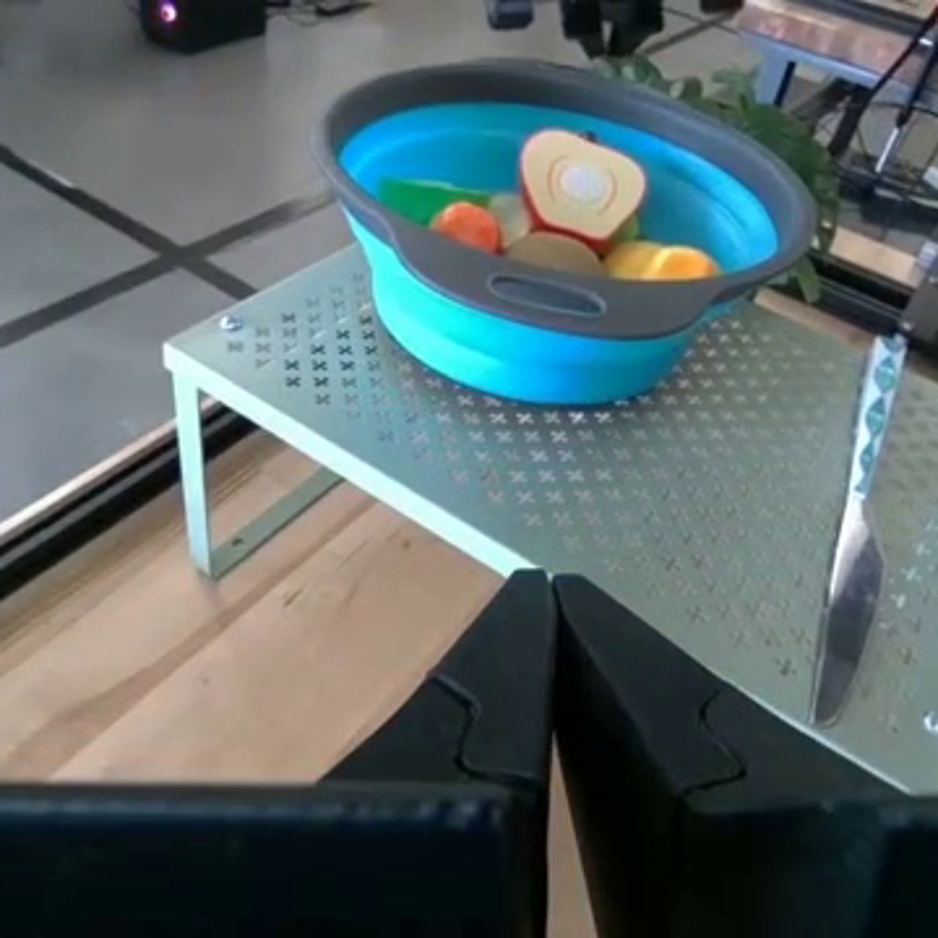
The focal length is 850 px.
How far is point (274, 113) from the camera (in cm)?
297.5
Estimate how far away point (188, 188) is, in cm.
250.7
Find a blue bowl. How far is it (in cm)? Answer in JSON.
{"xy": [551, 324], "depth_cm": 24.5}
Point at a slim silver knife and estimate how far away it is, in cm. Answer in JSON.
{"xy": [858, 558], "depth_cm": 30.2}
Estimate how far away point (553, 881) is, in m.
0.358
